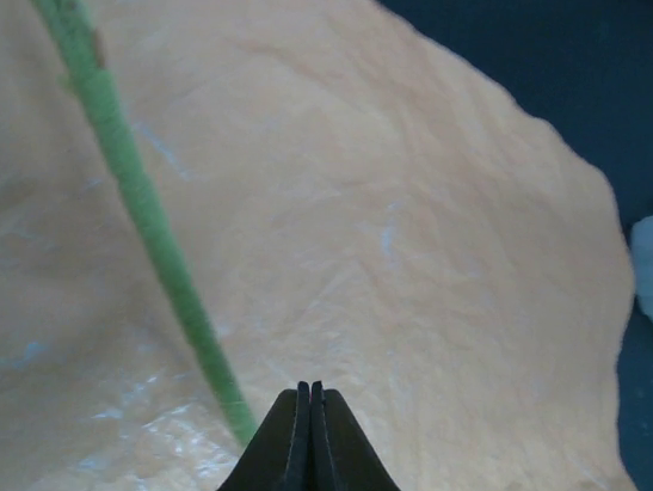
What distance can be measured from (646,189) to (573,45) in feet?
0.456

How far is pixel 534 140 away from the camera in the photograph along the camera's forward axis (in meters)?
0.267

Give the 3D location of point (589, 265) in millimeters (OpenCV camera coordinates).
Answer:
(155, 12, 280)

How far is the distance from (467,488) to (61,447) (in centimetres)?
15.4

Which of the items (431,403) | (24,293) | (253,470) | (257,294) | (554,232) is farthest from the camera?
(554,232)

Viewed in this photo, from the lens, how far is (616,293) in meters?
0.293

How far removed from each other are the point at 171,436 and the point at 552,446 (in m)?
0.199

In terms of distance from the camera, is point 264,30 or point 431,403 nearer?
point 264,30

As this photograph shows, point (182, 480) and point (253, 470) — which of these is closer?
point (253, 470)

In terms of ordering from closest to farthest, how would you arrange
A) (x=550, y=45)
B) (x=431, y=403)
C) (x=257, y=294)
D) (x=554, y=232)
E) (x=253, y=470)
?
(x=253, y=470) < (x=257, y=294) < (x=431, y=403) < (x=554, y=232) < (x=550, y=45)

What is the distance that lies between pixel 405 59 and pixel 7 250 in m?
0.165

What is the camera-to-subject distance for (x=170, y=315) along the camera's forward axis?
0.398ft

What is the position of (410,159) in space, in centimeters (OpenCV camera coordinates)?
(3.4, -3.5, 19.1)

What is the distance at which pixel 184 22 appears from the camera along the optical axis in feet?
0.437

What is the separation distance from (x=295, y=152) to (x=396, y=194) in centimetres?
4.8

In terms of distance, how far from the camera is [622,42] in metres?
0.398

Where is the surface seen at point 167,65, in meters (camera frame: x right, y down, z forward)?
(-0.044, -0.050, 0.129)

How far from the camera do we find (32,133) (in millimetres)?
106

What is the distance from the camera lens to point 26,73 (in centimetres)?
10.7

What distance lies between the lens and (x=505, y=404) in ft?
0.695

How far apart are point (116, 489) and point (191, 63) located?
113mm

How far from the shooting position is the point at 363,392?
6.26 inches

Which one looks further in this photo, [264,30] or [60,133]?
[264,30]
